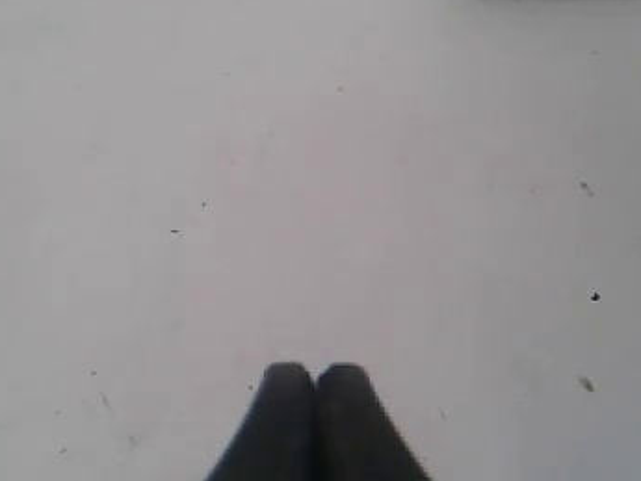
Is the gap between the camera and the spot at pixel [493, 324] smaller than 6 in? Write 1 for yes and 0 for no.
0
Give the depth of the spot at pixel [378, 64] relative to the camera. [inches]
16.0 in
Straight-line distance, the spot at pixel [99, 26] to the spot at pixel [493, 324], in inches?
10.5 in
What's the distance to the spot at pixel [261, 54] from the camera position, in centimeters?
42.1 cm
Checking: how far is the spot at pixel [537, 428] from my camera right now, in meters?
0.265 m
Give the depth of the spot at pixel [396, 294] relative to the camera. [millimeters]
310 mm
